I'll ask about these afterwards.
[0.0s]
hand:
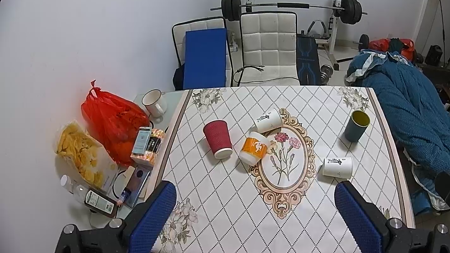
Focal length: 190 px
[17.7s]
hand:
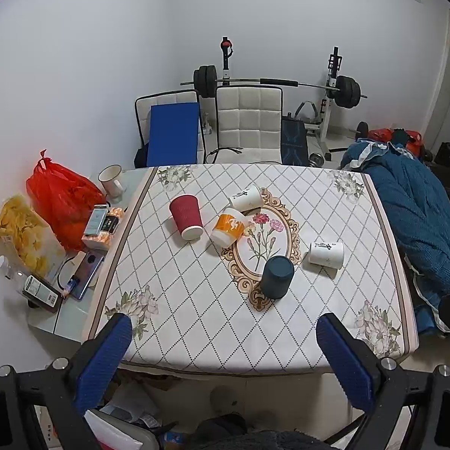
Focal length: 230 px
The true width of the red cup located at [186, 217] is 7.4 centimeters.
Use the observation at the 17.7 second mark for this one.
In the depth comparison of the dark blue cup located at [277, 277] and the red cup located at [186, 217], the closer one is the dark blue cup.
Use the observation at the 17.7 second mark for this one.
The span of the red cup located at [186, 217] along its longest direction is 13.3 centimeters.
